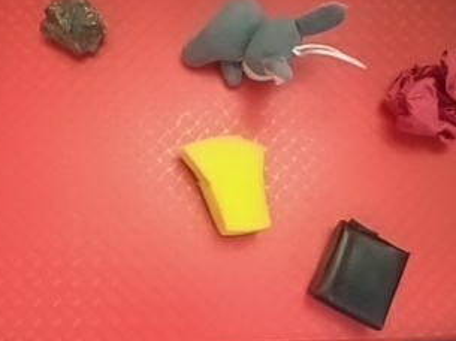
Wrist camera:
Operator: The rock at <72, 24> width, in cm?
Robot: Approximately 3.7 cm.
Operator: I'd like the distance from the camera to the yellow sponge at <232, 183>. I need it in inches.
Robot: Approximately 10.3 in.
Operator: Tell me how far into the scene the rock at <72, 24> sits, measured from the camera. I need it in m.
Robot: Approximately 0.284 m.
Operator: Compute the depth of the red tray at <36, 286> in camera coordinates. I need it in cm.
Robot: Approximately 28.3 cm.
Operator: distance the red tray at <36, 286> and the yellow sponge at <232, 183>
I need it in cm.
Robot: Approximately 12.7 cm.
